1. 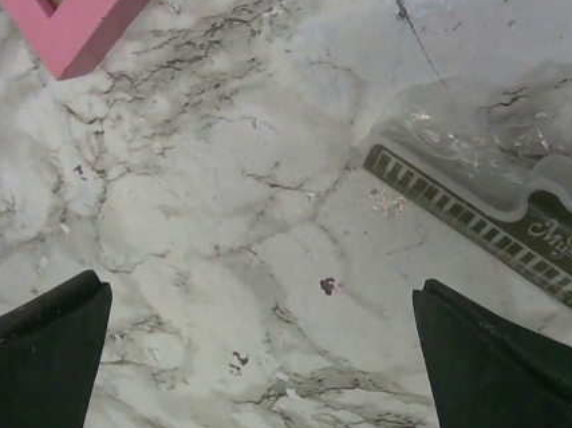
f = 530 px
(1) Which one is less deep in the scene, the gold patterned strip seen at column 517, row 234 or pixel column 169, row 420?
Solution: The gold patterned strip seen at column 517, row 234.
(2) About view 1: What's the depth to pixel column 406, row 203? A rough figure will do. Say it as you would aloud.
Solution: Twenty-one centimetres.
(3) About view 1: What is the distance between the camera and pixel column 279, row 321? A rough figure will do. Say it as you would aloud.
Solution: Twenty-six centimetres.
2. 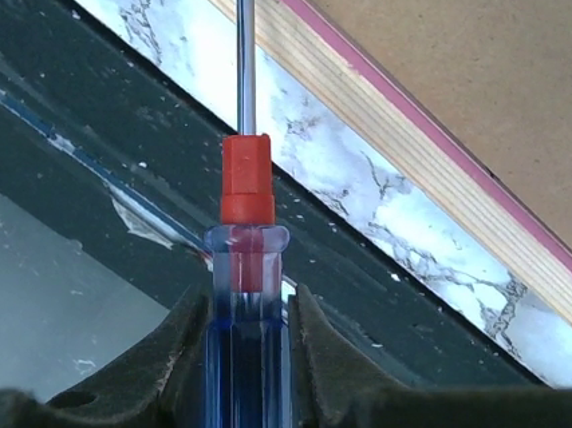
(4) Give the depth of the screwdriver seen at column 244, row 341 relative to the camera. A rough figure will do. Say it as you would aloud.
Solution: Twelve centimetres.
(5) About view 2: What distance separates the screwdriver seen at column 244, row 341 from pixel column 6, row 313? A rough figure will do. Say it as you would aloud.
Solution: Thirty-one centimetres.
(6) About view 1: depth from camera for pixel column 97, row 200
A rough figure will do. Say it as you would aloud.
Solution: Twenty-nine centimetres.
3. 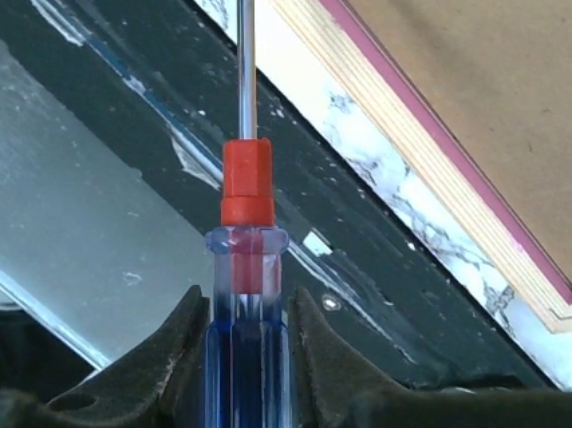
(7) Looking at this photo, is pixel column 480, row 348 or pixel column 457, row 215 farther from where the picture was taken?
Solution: Pixel column 480, row 348.
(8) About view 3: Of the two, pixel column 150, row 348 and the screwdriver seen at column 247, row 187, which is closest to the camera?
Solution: Pixel column 150, row 348.
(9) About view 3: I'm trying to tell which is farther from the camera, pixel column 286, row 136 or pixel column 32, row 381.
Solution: Pixel column 32, row 381.
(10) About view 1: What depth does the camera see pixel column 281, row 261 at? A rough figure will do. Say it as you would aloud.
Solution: Twenty-five centimetres.
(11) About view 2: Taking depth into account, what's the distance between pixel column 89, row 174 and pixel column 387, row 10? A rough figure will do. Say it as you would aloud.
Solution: Sixteen centimetres.
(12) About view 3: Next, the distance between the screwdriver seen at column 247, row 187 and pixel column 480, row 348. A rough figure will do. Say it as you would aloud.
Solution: Twenty centimetres.
